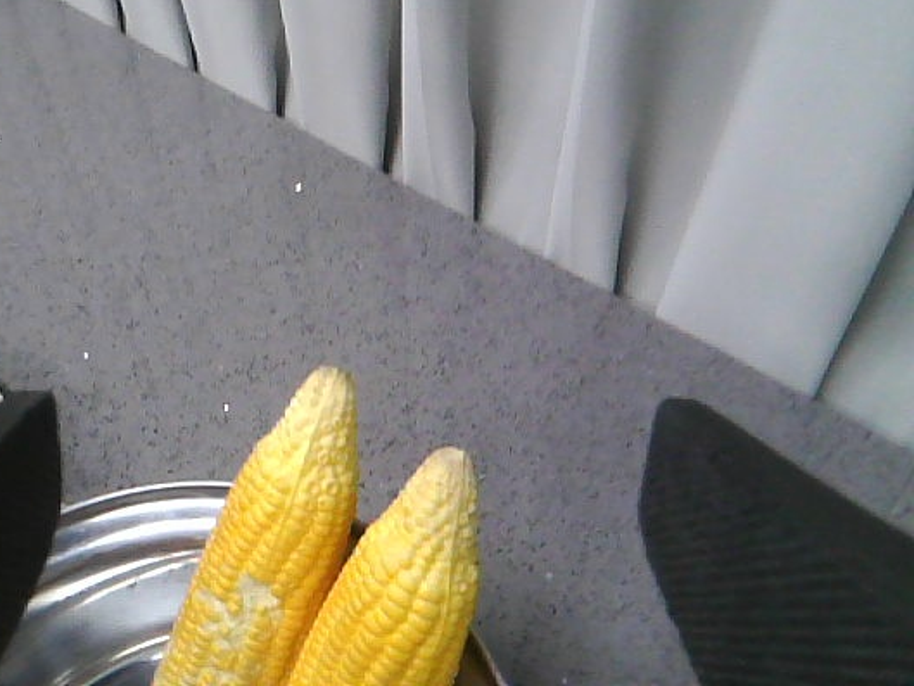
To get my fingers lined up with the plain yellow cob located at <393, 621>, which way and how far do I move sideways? 0.011 meters to the right.
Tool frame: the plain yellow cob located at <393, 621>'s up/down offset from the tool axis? 0.113 meters down.
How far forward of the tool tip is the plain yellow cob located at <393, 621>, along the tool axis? Around 0.084 meters.
